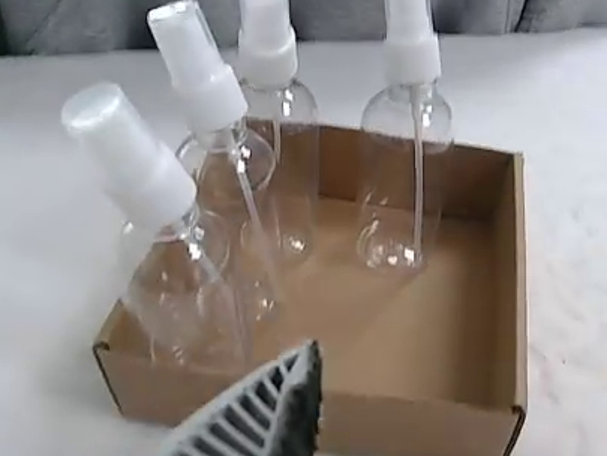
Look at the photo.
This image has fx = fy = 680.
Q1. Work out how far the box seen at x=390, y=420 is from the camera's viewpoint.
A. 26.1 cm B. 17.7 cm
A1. A. 26.1 cm

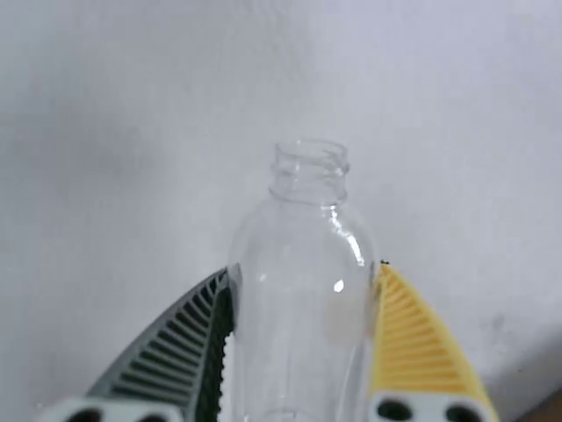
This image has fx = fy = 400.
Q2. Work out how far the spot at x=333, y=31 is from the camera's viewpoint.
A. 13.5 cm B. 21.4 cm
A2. B. 21.4 cm

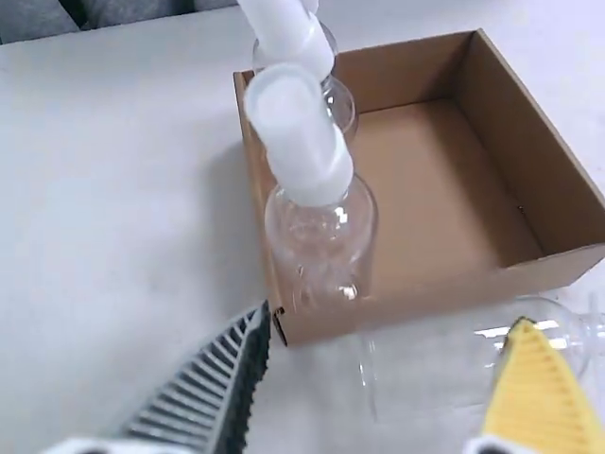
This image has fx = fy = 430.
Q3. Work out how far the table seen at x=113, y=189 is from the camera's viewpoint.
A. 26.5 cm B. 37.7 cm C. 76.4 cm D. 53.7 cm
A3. A. 26.5 cm

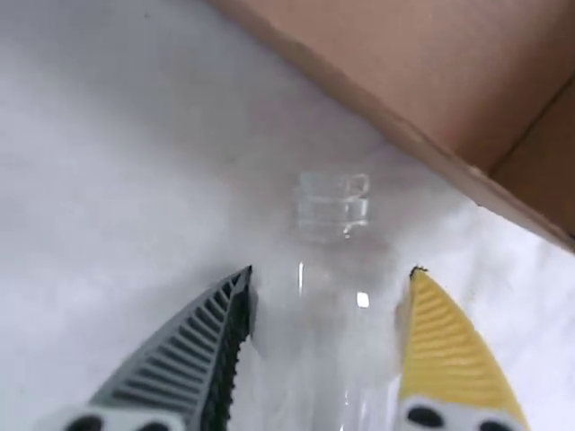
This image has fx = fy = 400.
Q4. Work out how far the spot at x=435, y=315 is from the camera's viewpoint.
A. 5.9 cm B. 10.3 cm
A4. B. 10.3 cm

